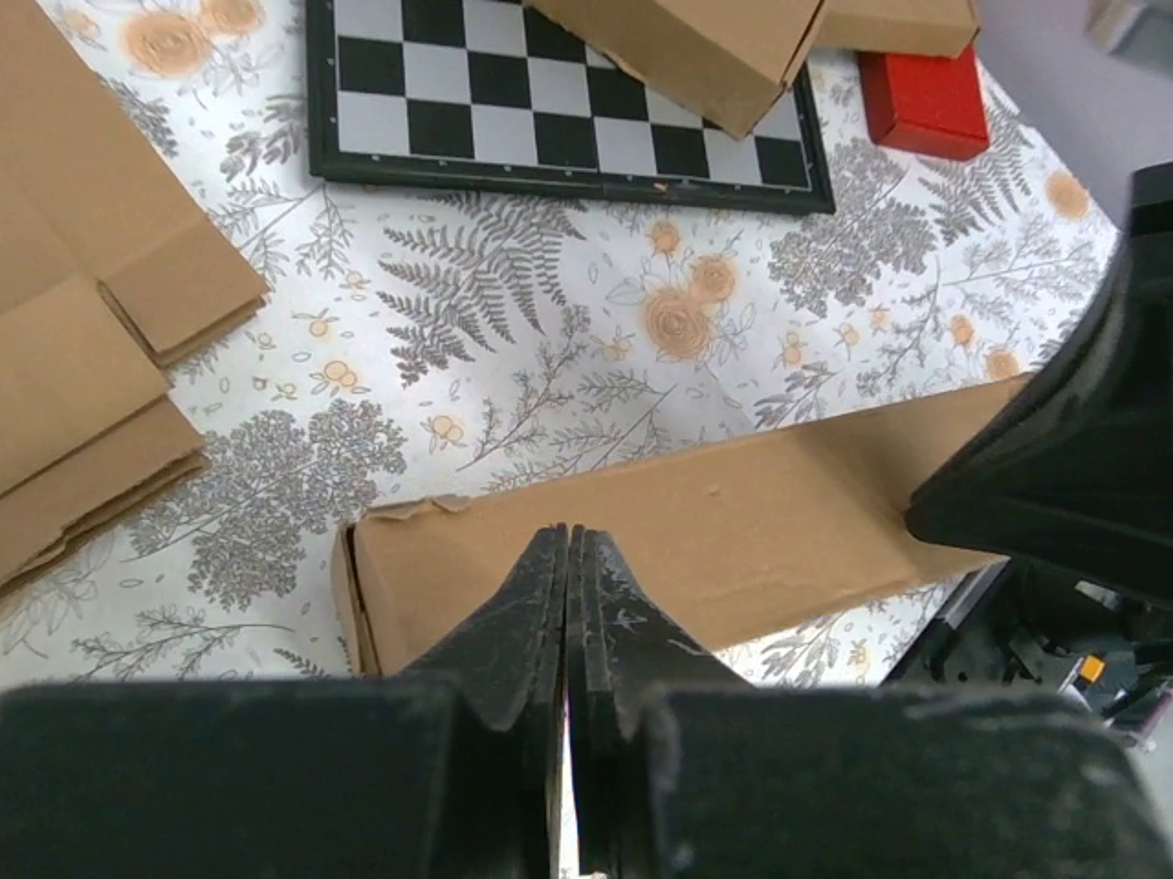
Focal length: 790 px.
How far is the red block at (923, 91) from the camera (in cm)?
55.4
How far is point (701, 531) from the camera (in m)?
0.233
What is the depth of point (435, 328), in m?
0.419
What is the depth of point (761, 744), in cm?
3.2
